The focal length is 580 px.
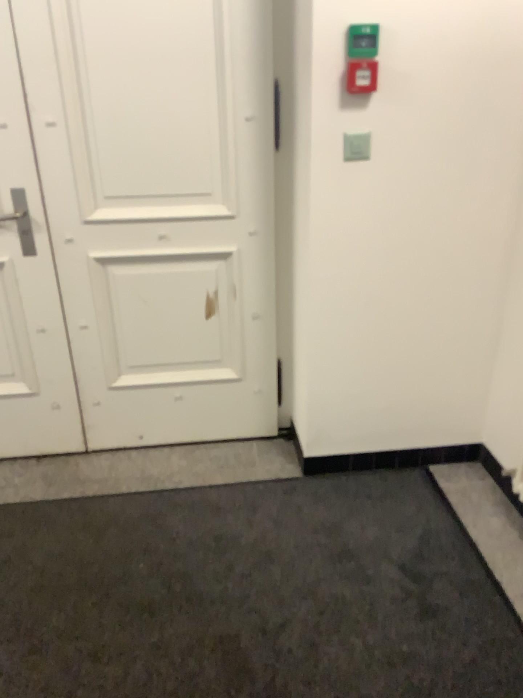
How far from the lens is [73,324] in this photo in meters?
2.30

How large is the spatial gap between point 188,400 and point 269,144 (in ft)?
3.63

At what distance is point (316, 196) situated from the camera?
1915 millimetres

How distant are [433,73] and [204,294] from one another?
44.4 inches

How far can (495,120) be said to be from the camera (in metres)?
1.87

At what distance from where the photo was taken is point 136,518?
2150mm

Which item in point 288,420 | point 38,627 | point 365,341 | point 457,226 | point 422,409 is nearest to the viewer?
point 38,627

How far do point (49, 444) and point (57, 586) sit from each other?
78 cm

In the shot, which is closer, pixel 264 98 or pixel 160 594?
pixel 160 594

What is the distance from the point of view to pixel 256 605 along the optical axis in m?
1.77

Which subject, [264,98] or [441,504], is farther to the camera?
[441,504]

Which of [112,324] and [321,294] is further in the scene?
[112,324]

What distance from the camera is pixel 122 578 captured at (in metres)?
1.88

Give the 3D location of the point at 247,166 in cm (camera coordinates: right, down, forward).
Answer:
(-5, -64, 212)

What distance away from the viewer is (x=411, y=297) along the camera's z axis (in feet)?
6.86

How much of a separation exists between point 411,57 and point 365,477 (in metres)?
1.53

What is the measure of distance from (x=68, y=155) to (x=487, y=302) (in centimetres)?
161

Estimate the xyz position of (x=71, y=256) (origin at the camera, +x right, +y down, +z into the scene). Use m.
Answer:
(-0.72, -0.32, 2.20)

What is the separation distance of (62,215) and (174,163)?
1.50ft

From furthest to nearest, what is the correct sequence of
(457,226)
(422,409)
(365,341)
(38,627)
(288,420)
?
1. (288,420)
2. (422,409)
3. (365,341)
4. (457,226)
5. (38,627)

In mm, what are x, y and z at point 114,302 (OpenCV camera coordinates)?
(-581, -154, 2295)

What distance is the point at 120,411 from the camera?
2.48m

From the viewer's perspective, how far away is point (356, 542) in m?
2.01
